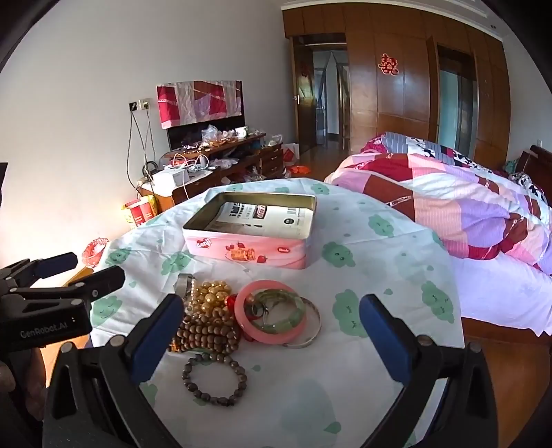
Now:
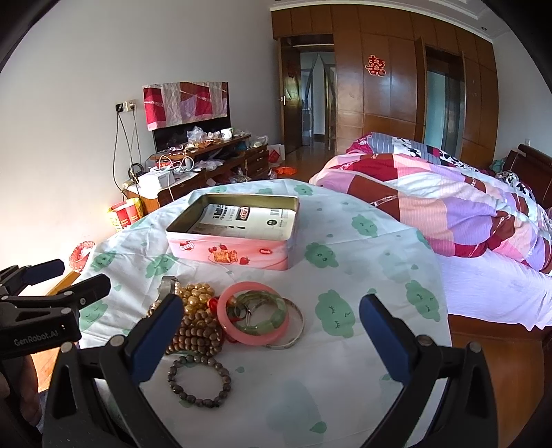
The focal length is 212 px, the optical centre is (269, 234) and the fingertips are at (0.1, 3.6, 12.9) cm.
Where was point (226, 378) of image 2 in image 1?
[242, 376]
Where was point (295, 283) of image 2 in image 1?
[313, 282]
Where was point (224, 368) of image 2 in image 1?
[240, 366]
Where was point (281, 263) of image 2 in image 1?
[299, 261]
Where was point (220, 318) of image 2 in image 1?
[237, 316]
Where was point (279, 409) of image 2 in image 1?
[294, 408]
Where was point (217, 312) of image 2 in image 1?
[235, 310]
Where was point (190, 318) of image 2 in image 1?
[207, 316]
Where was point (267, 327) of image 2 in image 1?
[285, 326]
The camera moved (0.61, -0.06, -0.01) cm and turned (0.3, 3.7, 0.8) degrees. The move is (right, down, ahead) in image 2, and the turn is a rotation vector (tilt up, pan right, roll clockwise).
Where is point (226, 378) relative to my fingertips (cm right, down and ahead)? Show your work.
Match in image 1: (242, 376)
Lens distortion: too large to triangulate
Estimated depth ≈ 15.6 cm
Right of the camera ≈ -3.9 cm
Down from the camera ≈ 13.0 cm
From the fingertips = (right, down, depth) − fingertips = (-3.9, 13.0, 15.6) − (0.1, 3.6, 12.9) = (-4.0, 9.4, 2.7) cm
Would closing now pinch that exact spot? no
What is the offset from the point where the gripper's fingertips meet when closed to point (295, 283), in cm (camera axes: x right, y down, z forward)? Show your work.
Match in image 1: (313, 282)
Lens distortion: small
Without the rotation = (313, 282) rotated by (-0.3, -3.7, -0.8) degrees = (300, 282)
Disparity in x = 300 − 295 = 5 px, too small to triangulate
Estimated depth ≈ 26.8 cm
Right of the camera = (x − centre x) × depth / focal length = (295 − 269) × 26.8 / 212 = 3.3 cm
Down from the camera = (y − centre y) × depth / focal length = (283 − 234) × 26.8 / 212 = 6.2 cm
From the fingertips = (right, down, depth) − fingertips = (3.3, 6.2, 26.8) − (0.1, 3.6, 12.9) = (3.2, 2.6, 13.9) cm
Would closing now pinch that exact spot? no
